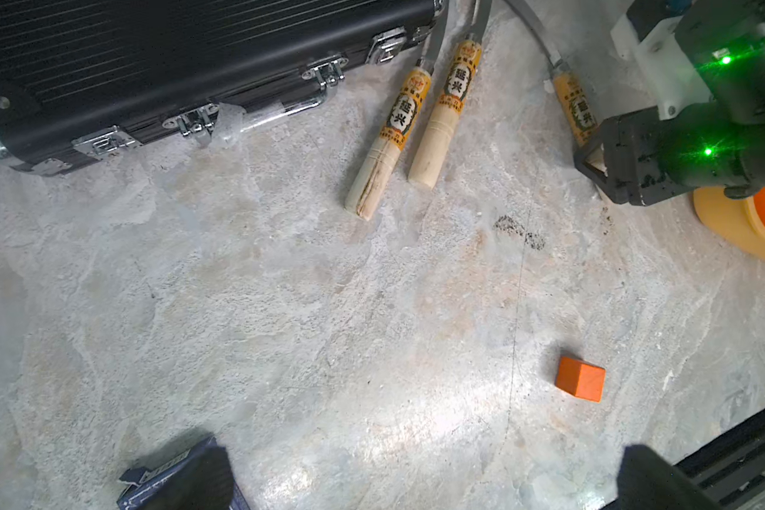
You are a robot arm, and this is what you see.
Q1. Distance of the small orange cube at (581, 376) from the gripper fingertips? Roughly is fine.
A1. About 31cm.

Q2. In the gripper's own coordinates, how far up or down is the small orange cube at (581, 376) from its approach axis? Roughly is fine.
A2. Down 18cm.

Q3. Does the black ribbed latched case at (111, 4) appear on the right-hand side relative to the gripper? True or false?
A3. False

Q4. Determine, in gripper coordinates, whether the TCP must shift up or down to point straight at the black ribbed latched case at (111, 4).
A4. Up.

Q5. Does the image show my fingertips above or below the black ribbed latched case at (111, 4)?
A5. Below.

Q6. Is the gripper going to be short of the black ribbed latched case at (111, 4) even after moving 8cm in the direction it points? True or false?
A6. True

